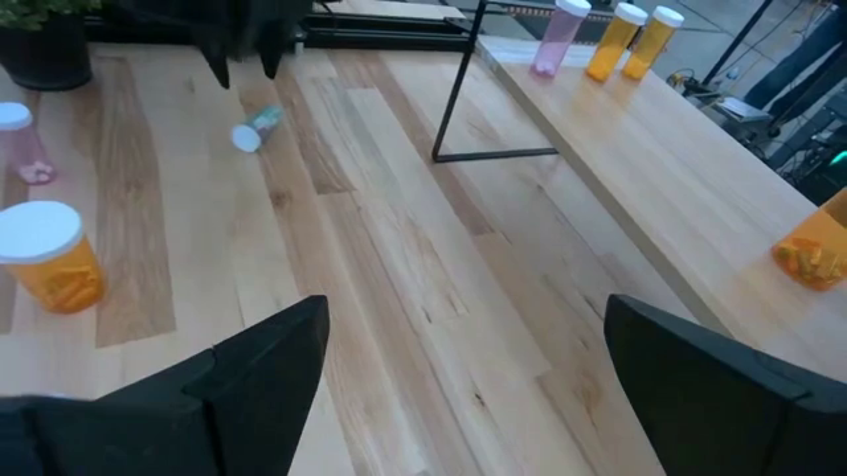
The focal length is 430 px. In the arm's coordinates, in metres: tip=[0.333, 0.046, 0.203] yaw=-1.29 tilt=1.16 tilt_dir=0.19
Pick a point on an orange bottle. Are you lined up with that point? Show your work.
Orange bottle: at (48, 258)
Where the gripper would land if it went straight down: below the image
Gap right in the image ~ -0.208 m
Gap up in the image ~ 0.103 m
Image right, in the arm's axes = (cos(yaw), sin(yaw)) = (cos(-1.29), sin(-1.29)) = (0.277, -0.961)
Image up, in the arm's axes = (-sin(yaw), cos(yaw)) = (0.961, 0.277)
Move = gap right * image right + gap up * image up = -0.208 * (0.277, -0.961) + 0.103 * (0.961, 0.277) = (0.041, 0.228) m
New position = tip + move = (0.333, 0.046) + (0.041, 0.228) = (0.374, 0.274) m
Distance to move = sqrt(0.041**2 + 0.228**2) = 0.232 m
Lined up (within 0.02 m)? 0.232 >= 0.02, so no
